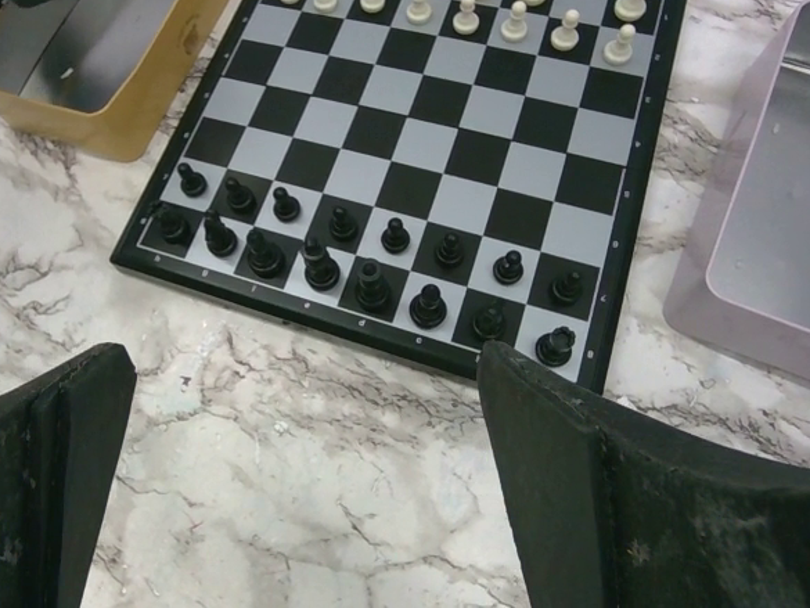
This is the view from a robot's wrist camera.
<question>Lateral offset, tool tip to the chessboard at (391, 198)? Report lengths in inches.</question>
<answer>That's 1.8 in to the right.</answer>
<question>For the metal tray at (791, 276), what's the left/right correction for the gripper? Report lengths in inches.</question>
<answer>10.1 in to the right, approximately.</answer>
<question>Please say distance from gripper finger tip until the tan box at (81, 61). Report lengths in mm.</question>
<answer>I estimate 381 mm.</answer>
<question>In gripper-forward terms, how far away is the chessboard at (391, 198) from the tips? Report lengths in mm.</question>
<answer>That'd be 178 mm.</answer>
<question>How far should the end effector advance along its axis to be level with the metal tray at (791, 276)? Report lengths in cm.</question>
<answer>It's 12.4 cm.</answer>
